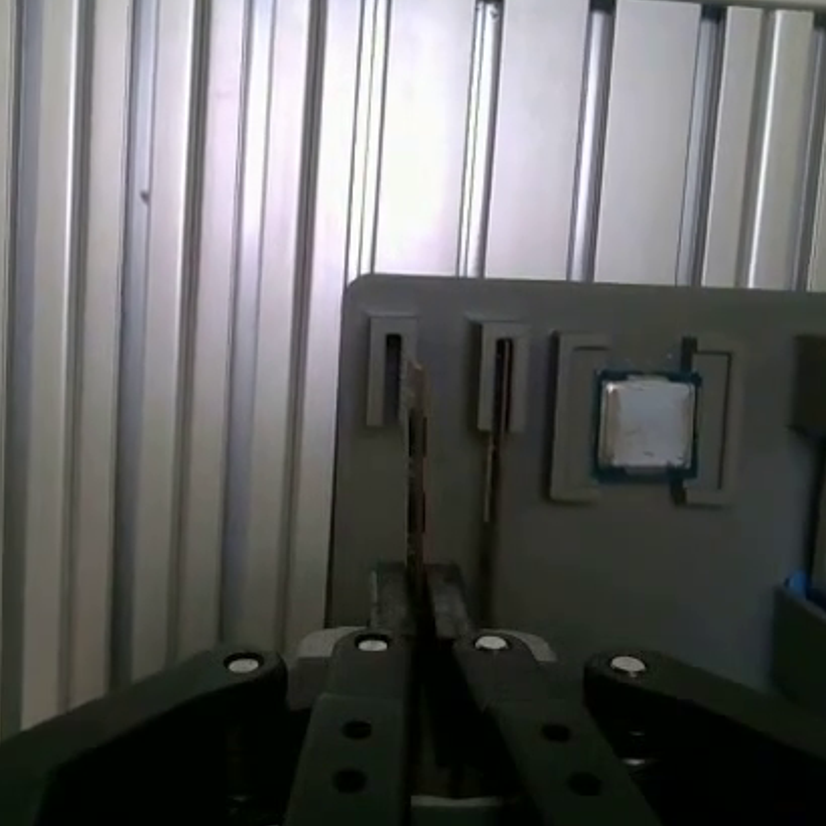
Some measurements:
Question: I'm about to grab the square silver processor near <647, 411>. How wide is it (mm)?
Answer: Best guess: 32 mm.

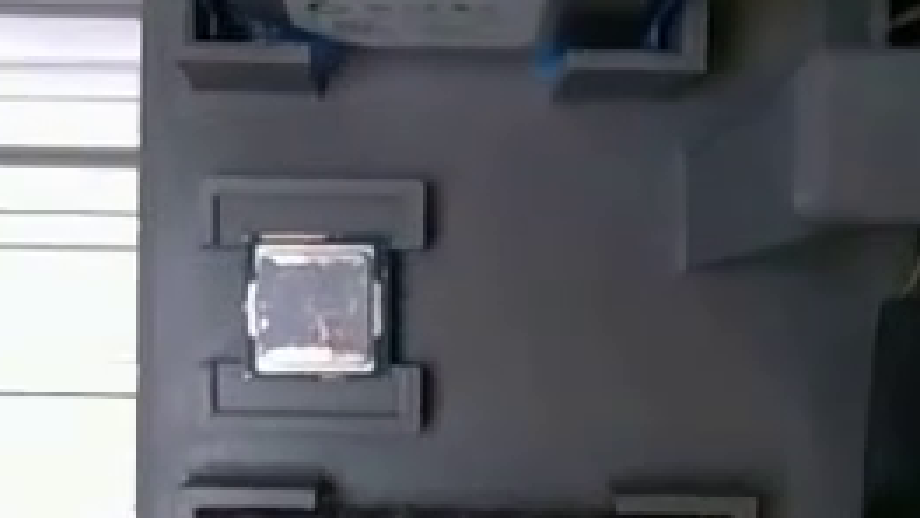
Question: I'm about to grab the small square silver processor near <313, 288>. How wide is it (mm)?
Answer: Best guess: 34 mm.

